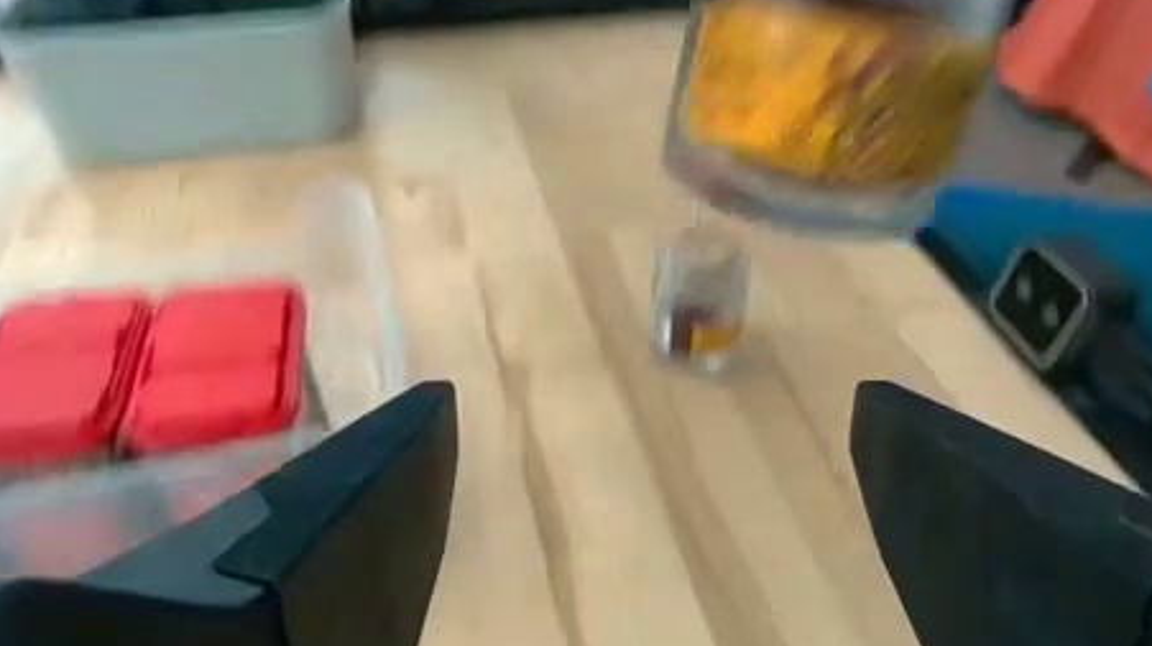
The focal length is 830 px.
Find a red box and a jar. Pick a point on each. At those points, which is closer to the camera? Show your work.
Red box: pixel (218, 384), depth ≈ 23.8 cm
Jar: pixel (836, 57), depth ≈ 10.6 cm
Compare the depths: 10.6 < 23.8
Closer to the camera: jar
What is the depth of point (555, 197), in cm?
47.6
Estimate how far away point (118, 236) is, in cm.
44.1
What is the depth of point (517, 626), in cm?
27.4
